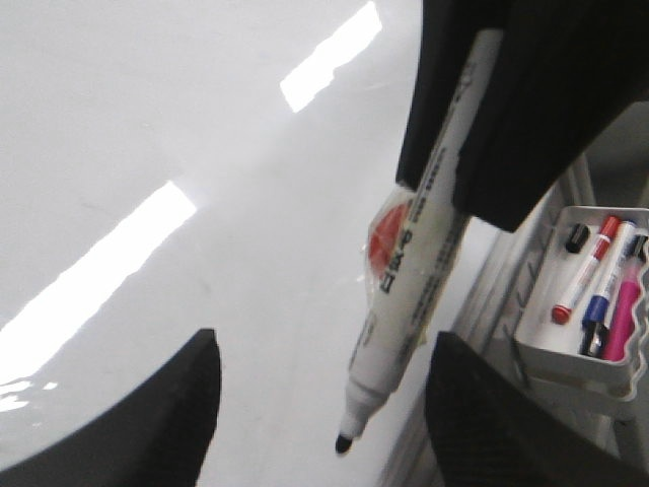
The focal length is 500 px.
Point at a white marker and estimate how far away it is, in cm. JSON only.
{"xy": [422, 259], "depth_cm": 12.7}
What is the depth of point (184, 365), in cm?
9.2
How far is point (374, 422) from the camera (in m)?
0.229
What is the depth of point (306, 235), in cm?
27.7
